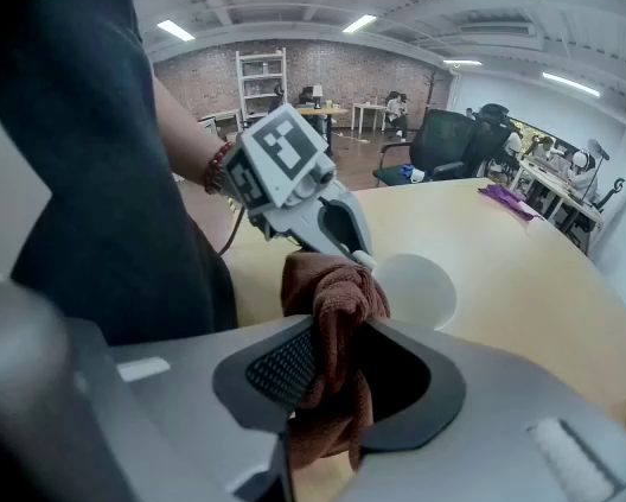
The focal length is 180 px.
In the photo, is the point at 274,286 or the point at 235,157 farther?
the point at 274,286

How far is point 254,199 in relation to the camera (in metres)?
0.161

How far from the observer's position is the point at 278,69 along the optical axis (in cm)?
259.0

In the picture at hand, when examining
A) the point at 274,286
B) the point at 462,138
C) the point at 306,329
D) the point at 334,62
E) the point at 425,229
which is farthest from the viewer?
the point at 334,62

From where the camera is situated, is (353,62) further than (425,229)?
Yes

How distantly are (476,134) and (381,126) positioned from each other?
3909 millimetres

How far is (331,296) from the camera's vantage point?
0.351 ft

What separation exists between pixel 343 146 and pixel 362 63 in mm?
2408

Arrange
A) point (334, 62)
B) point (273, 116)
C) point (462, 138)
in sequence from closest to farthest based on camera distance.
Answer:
point (273, 116), point (462, 138), point (334, 62)

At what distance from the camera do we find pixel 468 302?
0.743 ft

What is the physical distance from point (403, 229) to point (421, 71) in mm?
5850

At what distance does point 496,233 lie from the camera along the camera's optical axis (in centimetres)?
31.4

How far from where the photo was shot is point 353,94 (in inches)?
128.96

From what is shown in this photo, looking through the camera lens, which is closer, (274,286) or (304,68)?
(274,286)

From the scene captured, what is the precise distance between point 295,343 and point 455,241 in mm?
396

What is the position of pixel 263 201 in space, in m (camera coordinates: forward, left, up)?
(0.153, 0.044, 0.043)

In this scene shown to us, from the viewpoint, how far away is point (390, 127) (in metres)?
3.629

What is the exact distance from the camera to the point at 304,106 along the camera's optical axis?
8.415 feet

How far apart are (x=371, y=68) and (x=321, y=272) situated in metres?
5.297

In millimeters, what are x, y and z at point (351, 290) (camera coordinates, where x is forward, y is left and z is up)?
(110, -24, -25)

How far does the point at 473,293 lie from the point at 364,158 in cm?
298.6

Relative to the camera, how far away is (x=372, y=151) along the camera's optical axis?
2.886m

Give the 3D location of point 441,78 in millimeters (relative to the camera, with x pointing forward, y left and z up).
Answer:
(2688, -3337, 4644)
